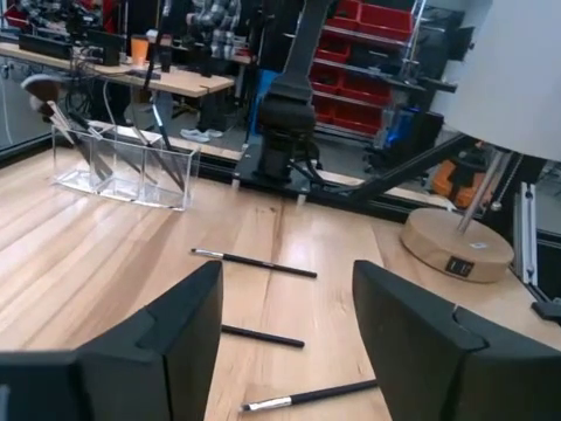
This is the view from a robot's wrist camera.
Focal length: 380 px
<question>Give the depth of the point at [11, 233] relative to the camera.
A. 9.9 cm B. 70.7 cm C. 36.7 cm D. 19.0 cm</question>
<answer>C. 36.7 cm</answer>
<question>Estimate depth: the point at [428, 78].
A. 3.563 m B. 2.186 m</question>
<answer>A. 3.563 m</answer>
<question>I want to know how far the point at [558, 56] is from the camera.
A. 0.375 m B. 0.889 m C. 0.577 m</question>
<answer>A. 0.375 m</answer>
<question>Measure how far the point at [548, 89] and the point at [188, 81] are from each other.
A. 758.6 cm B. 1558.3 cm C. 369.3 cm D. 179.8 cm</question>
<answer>D. 179.8 cm</answer>
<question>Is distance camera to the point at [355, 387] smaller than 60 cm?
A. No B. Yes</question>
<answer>B. Yes</answer>
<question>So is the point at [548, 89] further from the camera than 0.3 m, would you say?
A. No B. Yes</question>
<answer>B. Yes</answer>
